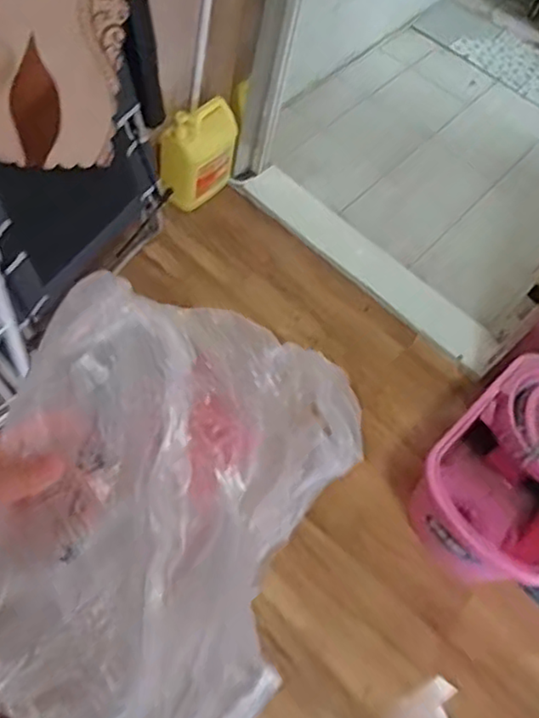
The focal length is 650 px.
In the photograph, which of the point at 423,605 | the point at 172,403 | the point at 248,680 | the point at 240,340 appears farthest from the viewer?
the point at 423,605

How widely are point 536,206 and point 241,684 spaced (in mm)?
2181

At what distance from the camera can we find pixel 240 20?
1.389 meters

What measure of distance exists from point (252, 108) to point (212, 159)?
184 millimetres

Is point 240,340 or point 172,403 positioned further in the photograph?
point 240,340

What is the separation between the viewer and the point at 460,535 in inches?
51.27

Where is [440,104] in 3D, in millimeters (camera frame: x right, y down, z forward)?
(580, -867, 2141)

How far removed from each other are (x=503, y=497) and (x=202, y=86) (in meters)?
1.150

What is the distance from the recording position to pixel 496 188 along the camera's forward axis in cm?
197.8

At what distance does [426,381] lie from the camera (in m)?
1.589

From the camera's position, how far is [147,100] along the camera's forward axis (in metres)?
1.206

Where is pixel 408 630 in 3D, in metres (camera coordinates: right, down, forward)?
(0.251, 0.485, 1.355)

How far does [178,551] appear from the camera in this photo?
45.0 cm

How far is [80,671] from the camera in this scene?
1.398ft

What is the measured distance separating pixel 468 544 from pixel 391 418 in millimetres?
301

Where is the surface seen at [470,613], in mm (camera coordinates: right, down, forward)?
(383, 474, 1421)

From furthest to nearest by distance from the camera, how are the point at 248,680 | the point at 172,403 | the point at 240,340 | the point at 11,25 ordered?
the point at 11,25, the point at 240,340, the point at 172,403, the point at 248,680

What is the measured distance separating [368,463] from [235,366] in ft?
3.392

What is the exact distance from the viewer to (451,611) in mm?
1430

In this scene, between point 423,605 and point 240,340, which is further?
point 423,605

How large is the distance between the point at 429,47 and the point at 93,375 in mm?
2226

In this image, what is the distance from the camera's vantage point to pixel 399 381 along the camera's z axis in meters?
1.562

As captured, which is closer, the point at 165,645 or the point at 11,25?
the point at 165,645
